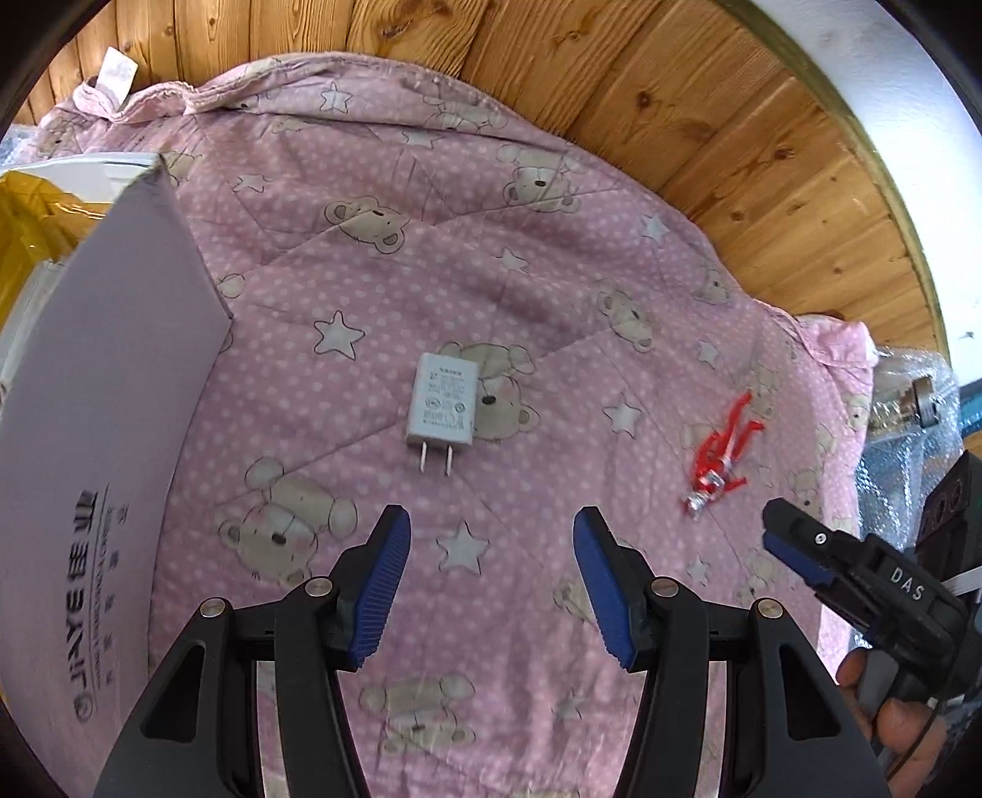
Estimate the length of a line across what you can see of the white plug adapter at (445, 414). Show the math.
Actual size ≈ 3.1 cm
Edge pixels: (409, 409), (474, 419)
Size in the image = sqrt((474 - 409)^2 + (419 - 409)^2) = 66 px
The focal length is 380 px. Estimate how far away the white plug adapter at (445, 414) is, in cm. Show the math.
Depth = focal length * actual size / size in the image = 380 * 3.1 / 66 = 17.8 cm
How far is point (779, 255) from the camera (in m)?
0.27
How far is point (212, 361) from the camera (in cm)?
15.7
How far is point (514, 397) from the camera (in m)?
0.21
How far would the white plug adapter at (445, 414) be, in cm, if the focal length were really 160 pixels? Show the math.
Depth = focal length * actual size / size in the image = 160 * 3.1 / 66 = 7.5 cm
